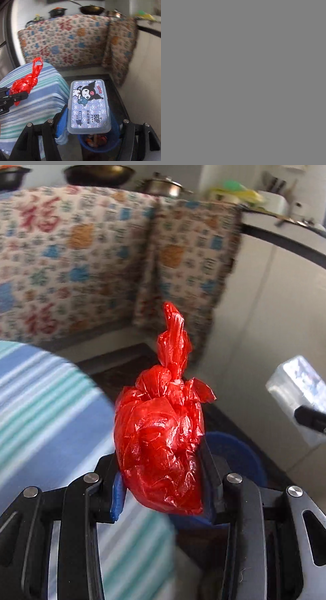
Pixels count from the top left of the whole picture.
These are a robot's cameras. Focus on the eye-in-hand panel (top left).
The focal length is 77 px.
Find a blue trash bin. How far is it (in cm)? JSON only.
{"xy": [99, 142], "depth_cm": 46.8}
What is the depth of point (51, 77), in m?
0.361
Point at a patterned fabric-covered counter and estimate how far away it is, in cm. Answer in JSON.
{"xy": [67, 41], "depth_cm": 61.6}
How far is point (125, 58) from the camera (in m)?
0.511
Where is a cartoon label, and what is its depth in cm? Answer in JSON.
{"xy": [89, 106], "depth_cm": 10.5}
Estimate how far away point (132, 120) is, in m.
0.507
